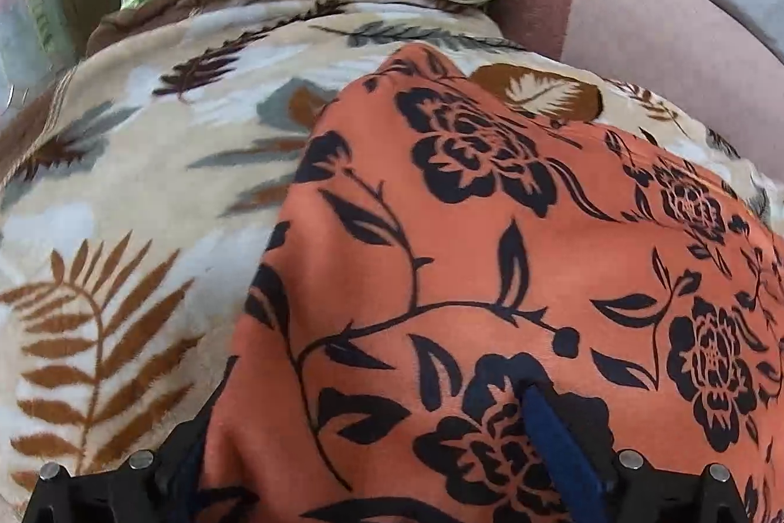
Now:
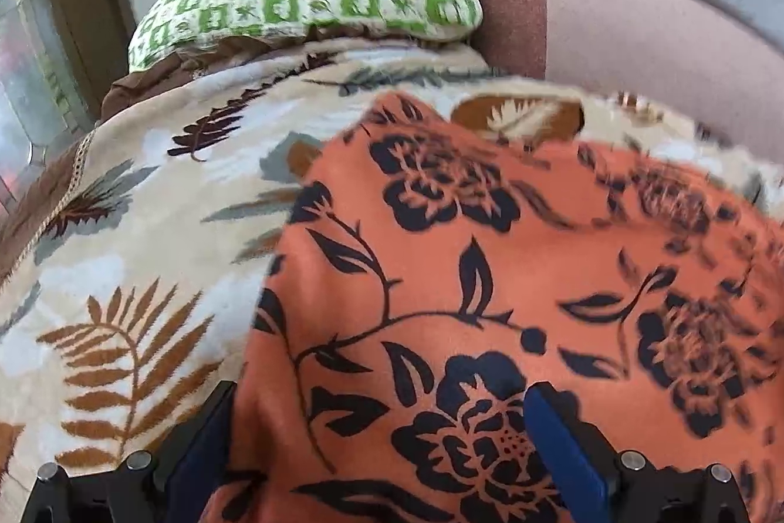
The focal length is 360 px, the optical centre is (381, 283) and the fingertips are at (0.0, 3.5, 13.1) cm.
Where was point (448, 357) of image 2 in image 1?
[479, 356]
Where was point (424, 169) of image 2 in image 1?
[457, 132]
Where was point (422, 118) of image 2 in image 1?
[448, 76]
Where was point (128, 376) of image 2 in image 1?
[91, 348]
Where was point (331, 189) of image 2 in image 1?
[349, 142]
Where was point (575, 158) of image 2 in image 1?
[604, 143]
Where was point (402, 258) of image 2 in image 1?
[433, 233]
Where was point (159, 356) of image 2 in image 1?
[127, 325]
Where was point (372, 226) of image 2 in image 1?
[399, 191]
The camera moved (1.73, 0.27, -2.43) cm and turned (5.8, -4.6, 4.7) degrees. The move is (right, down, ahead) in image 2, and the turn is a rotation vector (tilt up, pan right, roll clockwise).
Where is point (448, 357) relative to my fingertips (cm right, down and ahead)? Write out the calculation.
Same point in image 1: (479, 356)
Lens distortion: small
Corrected for the turn = (479, 356) rotated by (-5.8, 4.6, -4.7) degrees = (521, 387)
Parallax in x = 521 - 448 = 73 px
Pixels from centre = 521 - 381 = 140 px
Depth = (focal length * move right - pixels from centre * move ahead) / parallax = (360 * 1.73 - 140 * (-2.43)) / 73 = (622.8 - (-340.2)) / 73 = 963 / 73 = 13.2 cm
Right of the camera = (x - centre x) * depth / focal length = (448 - 381) * 13.2 / 360 = 2.5 cm
Down from the camera = (y - centre y) * depth / focal length = (357 - 283) * 13.2 / 360 = 2.7 cm
Offset = (right, down, depth) - fingertips = (2.5, 2.7, 13.2) - (0.0, 3.5, 13.1) = (2.5, -0.8, 0.1) cm
Would the fingertips close on that exact spot? maybe
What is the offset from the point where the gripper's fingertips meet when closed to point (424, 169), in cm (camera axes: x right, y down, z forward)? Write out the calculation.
Same point in image 1: (457, 132)
Lens distortion: small
Corrected for the turn = (457, 132) rotated by (-5.8, 4.6, -4.7) degrees = (473, 164)
Parallax in x = 473 - 424 = 49 px
Pixels from centre = 473 - 381 = 92 px
Depth = (focal length * move right - pixels from centre * move ahead) / parallax = (360 * 1.73 - 92 * (-2.43)) / 49 = (622.8 - (-223.56)) / 49 = 846.36 / 49 = 17.3 cm
Right of the camera: about 2.2 cm
Down from the camera: about -5.7 cm
Offset = (right, down, depth) - fingertips = (2.2, -5.7, 17.3) - (0.0, 3.5, 13.1) = (2.2, -9.2, 4.2) cm
Would the fingertips close on that exact spot? no
